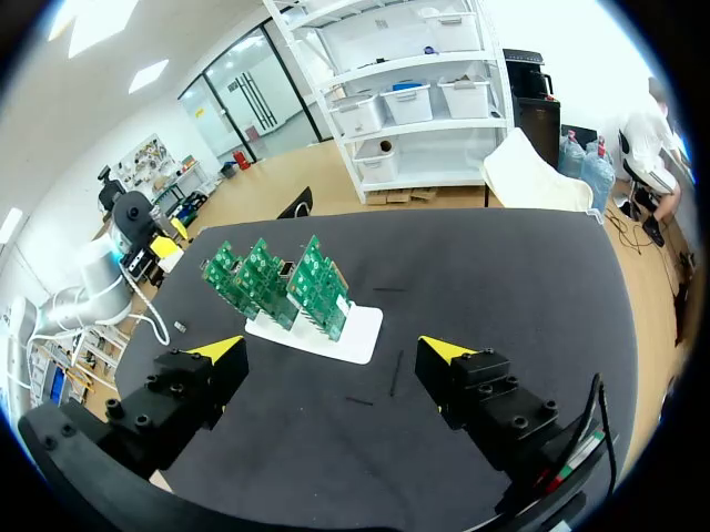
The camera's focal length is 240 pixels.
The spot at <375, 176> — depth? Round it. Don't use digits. One hundred fifty-eight centimetres
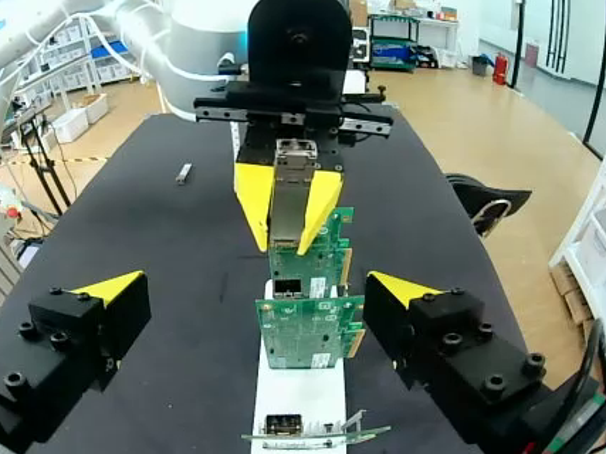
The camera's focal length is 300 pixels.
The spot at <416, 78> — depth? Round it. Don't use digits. Three hundred eight centimetres
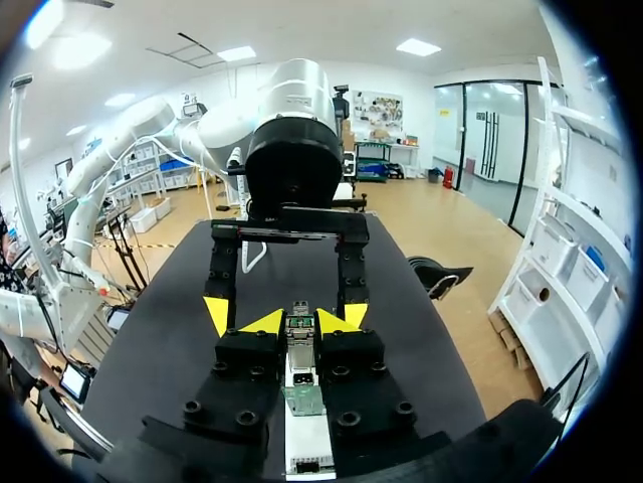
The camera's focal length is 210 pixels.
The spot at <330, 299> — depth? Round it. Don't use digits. Forty-one centimetres
